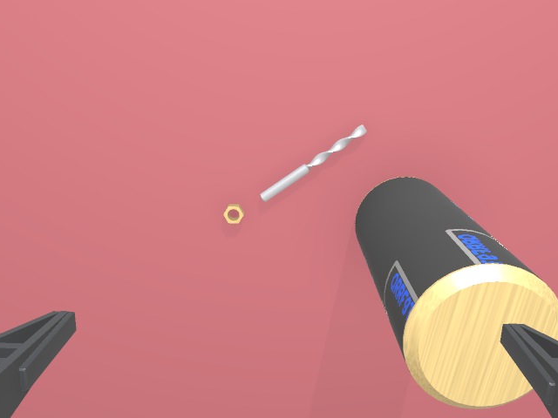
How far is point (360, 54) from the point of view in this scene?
273 millimetres

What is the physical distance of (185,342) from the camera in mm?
320

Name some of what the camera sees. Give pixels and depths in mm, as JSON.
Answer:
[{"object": "can", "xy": [451, 293], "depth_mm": 164}, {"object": "nut", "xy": [231, 219], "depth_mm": 295}]

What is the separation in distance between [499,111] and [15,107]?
255mm

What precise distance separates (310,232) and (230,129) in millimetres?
73

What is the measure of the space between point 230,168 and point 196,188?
0.072 feet

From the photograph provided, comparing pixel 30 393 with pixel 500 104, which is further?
pixel 30 393

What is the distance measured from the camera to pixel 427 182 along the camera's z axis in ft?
0.93

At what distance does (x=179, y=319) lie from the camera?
31.6 centimetres

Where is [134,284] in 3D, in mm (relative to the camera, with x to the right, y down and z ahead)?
(-83, 44, 310)

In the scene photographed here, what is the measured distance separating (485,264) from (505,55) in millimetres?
153

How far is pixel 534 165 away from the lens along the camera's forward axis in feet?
0.94

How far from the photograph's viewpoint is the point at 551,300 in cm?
16.5

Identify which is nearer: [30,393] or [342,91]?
[342,91]

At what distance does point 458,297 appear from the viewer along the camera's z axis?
0.16 meters

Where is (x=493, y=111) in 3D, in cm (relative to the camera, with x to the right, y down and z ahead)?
(11.4, -5.2, 28.0)

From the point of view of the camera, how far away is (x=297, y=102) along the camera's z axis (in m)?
0.28
